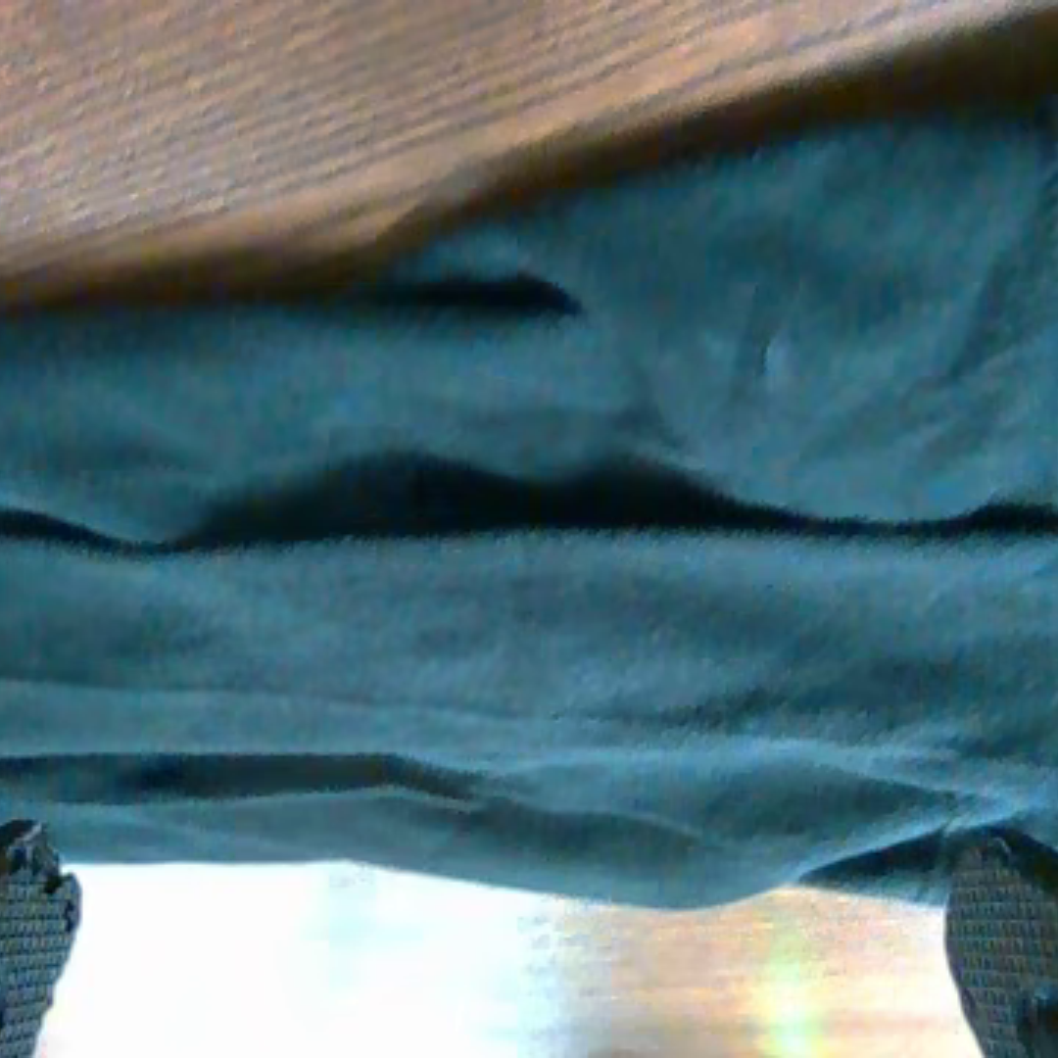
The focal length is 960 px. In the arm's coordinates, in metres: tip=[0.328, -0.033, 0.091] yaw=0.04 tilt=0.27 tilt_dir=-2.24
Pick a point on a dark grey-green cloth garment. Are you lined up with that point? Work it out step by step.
Dark grey-green cloth garment: pixel (624, 562)
Going straight down, the gripper lands at: (605, 413)
Error right in the image ≈ 0.006 m
Error up in the image ≈ -0.028 m
Image right, in the arm's axes = (cos(yaw), sin(yaw)) = (cos(0.04), sin(0.04)) = (0.999, 0.040)
Image up, in the arm's axes = (-sin(yaw), cos(yaw)) = (-0.040, 0.999)
Move = error right · image right + error up · image up = 0.006 · (0.999, 0.040) + (-0.028) · (-0.040, 0.999) = (0.007, -0.028) m
Goal = tip + move = (0.328, -0.033) + (0.007, -0.028) = (0.335, -0.061) m
Distance to move = √(0.007² + (-0.028)²) = 0.029 m
Lined up (within 0.02 m)? 0.029 ≥ 0.02, so no
